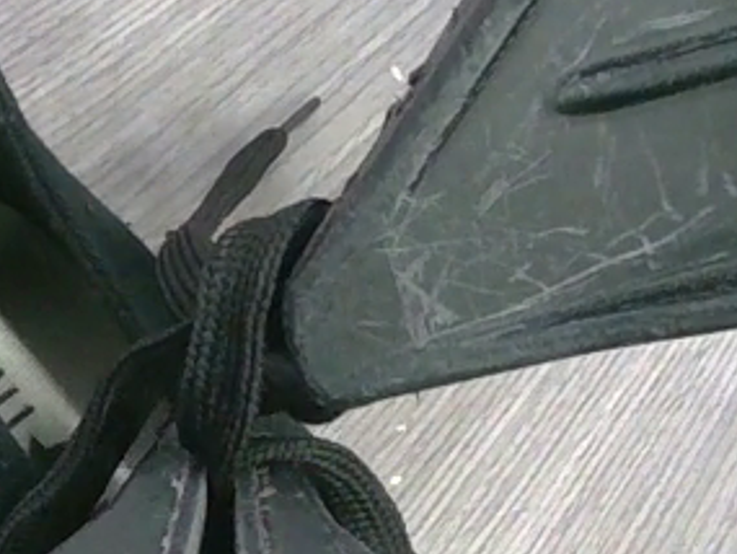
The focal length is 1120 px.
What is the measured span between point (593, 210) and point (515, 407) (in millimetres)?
152

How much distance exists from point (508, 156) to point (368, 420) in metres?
0.137

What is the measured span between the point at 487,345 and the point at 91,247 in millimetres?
83

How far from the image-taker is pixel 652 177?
105 mm

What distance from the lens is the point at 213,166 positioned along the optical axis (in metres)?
0.244

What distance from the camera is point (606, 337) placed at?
0.106 meters

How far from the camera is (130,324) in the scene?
0.168 metres

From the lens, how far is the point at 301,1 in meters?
0.276

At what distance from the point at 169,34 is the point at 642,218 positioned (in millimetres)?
171

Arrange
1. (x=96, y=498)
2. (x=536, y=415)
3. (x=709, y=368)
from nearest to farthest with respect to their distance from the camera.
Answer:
1. (x=96, y=498)
2. (x=536, y=415)
3. (x=709, y=368)

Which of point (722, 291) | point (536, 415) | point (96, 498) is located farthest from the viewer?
point (536, 415)

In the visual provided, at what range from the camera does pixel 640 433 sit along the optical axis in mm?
266

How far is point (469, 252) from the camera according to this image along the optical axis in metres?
0.106

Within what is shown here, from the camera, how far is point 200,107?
9.80 inches

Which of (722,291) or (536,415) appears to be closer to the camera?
(722,291)

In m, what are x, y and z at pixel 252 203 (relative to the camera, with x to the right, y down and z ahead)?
(-0.026, -0.016, 0.244)

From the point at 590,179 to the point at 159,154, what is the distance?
15.0cm

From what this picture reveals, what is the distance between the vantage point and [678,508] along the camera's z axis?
262 mm

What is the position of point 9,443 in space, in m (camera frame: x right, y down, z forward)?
(-0.046, 0.021, 0.138)

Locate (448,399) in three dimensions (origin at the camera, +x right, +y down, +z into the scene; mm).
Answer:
(17, 27, 246)

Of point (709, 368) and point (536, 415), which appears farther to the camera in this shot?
point (709, 368)

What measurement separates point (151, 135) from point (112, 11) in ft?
0.106
